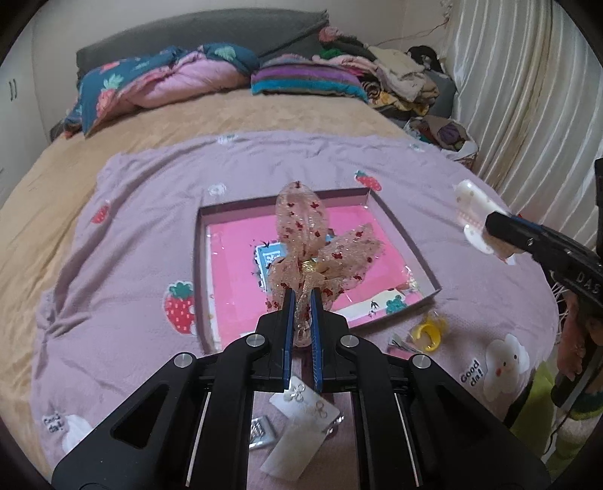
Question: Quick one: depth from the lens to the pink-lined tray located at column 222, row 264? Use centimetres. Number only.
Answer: 31

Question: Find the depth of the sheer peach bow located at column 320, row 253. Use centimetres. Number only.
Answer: 14

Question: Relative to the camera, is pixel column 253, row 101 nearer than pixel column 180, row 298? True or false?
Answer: False.

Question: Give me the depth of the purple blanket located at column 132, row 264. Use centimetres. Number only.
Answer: 28

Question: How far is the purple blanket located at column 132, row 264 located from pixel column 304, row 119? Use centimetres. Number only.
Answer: 69

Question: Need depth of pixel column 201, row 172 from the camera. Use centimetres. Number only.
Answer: 44

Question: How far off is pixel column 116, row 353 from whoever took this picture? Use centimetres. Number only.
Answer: 20

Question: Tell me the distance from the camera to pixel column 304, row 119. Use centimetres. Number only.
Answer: 73

